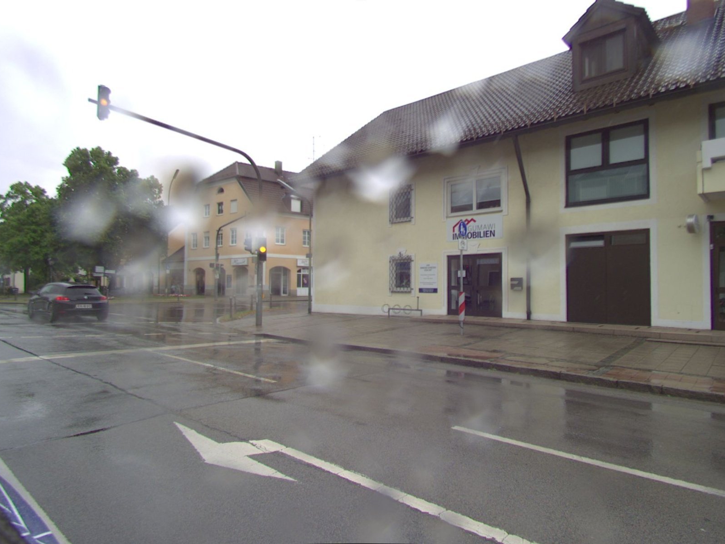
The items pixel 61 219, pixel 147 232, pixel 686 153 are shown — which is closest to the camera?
pixel 686 153

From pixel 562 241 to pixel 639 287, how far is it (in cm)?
242

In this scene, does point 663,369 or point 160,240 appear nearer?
point 663,369

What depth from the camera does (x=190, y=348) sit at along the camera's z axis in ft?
34.6

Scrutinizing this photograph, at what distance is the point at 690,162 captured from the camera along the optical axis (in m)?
11.5

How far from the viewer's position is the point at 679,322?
11.6 m

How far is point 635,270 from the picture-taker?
12.3m

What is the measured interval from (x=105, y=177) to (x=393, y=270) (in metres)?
33.8

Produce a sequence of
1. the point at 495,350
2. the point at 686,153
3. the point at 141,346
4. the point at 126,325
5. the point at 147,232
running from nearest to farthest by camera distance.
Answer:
the point at 495,350, the point at 141,346, the point at 686,153, the point at 126,325, the point at 147,232

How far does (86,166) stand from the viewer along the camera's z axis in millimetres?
40225

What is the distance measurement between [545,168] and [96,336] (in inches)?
552

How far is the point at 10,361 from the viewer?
8215 mm

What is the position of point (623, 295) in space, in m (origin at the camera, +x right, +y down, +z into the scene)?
(7.25, 0.63, 12.51)

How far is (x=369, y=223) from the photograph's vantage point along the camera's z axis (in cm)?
1911

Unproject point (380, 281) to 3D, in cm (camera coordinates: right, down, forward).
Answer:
(74, 38, 1858)

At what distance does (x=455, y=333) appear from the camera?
39.4 ft

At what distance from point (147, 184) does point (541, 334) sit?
41413 millimetres

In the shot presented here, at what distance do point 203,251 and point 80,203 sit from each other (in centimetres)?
1160

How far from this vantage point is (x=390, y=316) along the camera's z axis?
18113mm

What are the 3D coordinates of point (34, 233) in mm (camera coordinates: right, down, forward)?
(-37981, -4314, 52418)

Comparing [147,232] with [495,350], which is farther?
[147,232]

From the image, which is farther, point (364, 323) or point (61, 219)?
point (61, 219)

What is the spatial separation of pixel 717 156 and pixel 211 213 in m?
43.3
